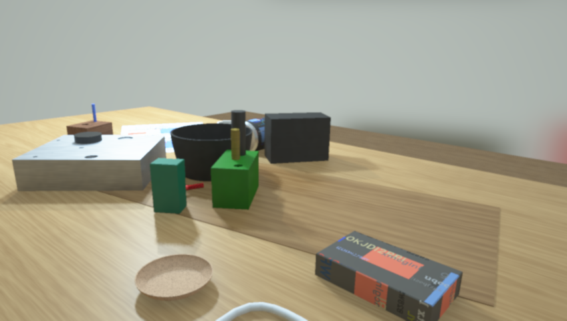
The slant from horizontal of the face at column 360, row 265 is 0 deg.
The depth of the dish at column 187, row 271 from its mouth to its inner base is 1.0cm.
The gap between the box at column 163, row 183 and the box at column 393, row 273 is 21.4cm.
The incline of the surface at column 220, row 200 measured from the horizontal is 90 deg.
